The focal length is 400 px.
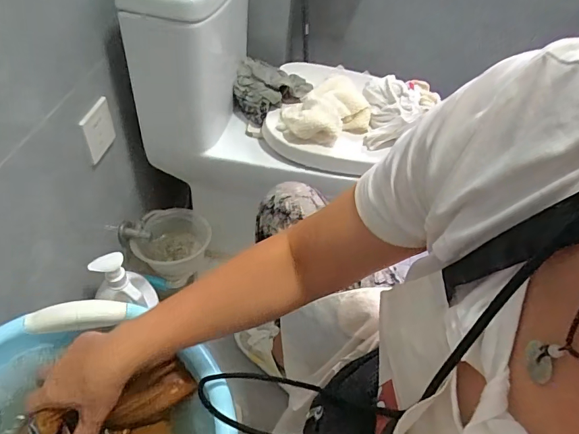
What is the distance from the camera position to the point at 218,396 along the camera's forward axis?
0.456 meters

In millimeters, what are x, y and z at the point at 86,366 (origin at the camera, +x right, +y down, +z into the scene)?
(-203, 149, 405)

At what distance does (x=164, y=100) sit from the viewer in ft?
3.109

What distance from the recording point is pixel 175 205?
0.973 meters

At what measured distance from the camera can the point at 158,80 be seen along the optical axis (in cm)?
89.7

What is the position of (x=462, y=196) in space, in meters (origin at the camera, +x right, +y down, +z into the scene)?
(0.108, -0.013, 0.253)

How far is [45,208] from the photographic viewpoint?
77.3cm

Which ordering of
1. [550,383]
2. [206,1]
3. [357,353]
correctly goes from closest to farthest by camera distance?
[550,383], [357,353], [206,1]

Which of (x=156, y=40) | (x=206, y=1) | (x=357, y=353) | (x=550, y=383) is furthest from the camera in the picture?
(x=156, y=40)

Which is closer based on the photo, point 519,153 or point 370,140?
point 519,153

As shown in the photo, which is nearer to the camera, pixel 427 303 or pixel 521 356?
pixel 521 356

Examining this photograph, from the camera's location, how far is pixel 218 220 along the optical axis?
40.13 inches

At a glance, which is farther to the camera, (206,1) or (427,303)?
(206,1)

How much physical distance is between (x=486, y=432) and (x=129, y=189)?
833 millimetres

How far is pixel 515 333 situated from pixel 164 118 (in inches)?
36.26

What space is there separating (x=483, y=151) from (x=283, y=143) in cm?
60.8

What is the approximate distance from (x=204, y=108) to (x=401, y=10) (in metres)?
0.816

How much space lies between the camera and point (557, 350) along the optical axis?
0.639 feet

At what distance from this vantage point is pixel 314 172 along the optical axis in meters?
0.840

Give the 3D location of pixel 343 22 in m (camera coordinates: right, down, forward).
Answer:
(0.177, -0.644, 1.339)

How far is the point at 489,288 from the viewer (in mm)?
239

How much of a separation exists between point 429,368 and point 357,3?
128.4cm

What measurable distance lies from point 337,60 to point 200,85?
0.699 metres
